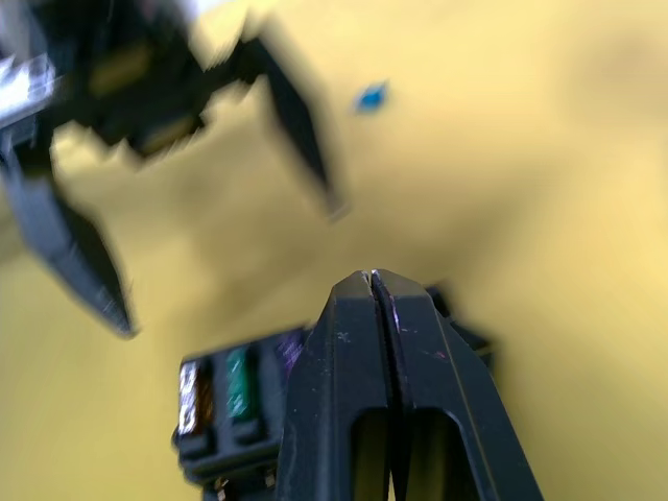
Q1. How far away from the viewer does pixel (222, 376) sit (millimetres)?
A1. It's 131 millimetres away.

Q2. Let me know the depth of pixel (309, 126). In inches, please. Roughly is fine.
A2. About 6 inches from the camera.

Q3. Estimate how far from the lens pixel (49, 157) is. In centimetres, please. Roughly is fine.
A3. It's roughly 13 centimetres from the lens.

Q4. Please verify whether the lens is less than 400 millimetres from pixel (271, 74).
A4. Yes

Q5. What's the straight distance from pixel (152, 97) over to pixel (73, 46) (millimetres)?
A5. About 27 millimetres.

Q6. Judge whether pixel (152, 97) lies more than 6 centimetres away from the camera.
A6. Yes

